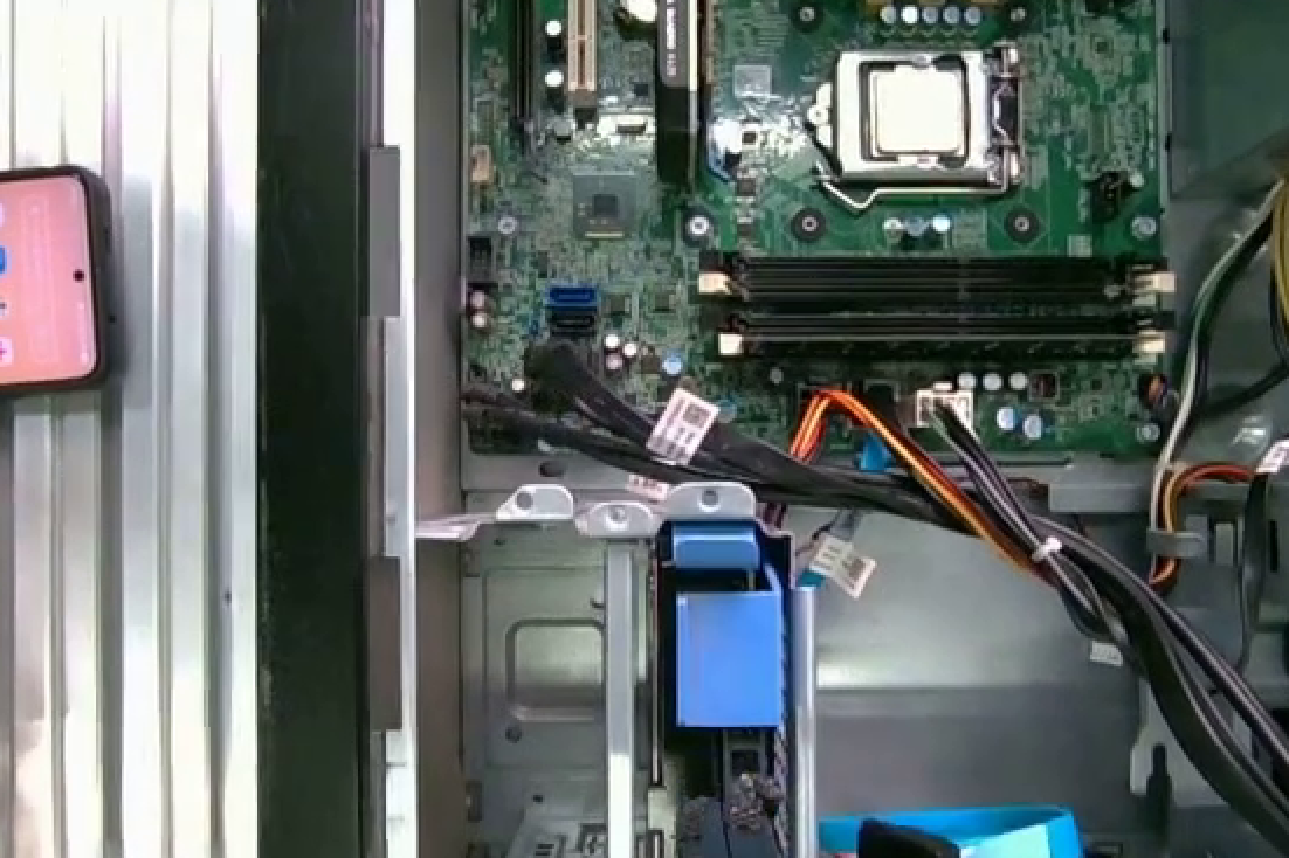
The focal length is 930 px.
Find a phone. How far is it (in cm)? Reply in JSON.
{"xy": [5, 286], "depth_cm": 32.6}
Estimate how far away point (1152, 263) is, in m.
0.32
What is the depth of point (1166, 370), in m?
0.33
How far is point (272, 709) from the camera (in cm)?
16.3
